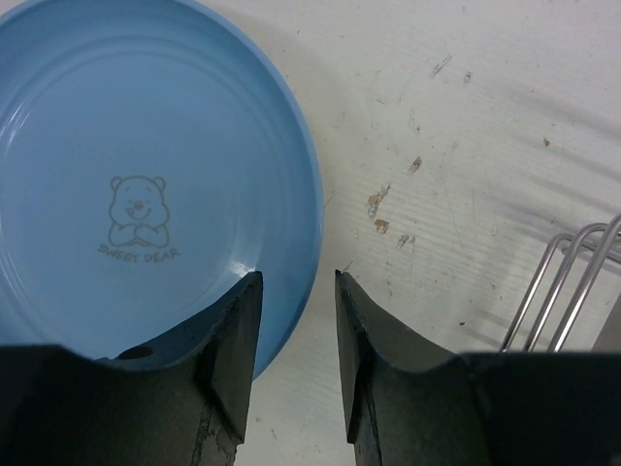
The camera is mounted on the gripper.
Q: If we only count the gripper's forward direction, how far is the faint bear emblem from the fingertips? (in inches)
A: 2.7 in.
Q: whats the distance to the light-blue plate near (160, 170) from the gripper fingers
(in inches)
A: About 4.5 in straight-line.
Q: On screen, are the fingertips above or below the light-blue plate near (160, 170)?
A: The fingertips appear below the light-blue plate near (160, 170) in the image.
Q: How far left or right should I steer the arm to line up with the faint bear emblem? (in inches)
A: 3.5 in left, more or less.
